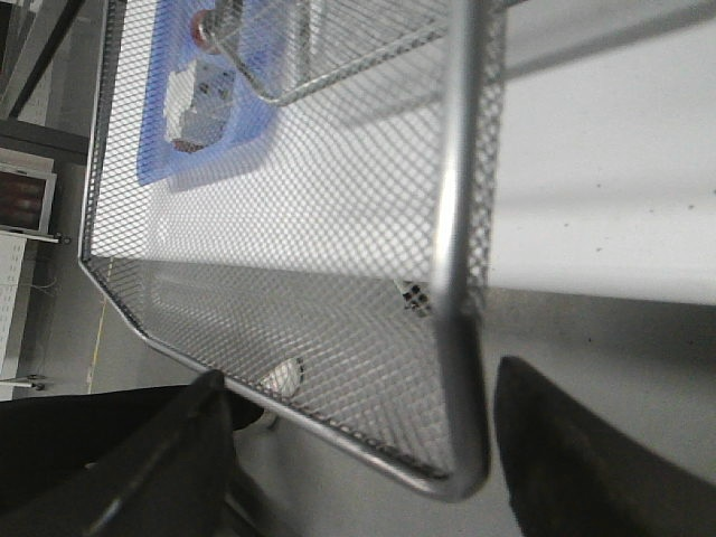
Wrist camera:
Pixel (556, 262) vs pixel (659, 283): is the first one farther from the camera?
Yes
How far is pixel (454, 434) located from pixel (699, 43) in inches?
6.2 inches
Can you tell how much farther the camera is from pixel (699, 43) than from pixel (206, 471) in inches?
3.2 inches
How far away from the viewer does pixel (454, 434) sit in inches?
3.9 inches
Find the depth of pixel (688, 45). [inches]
7.1 inches
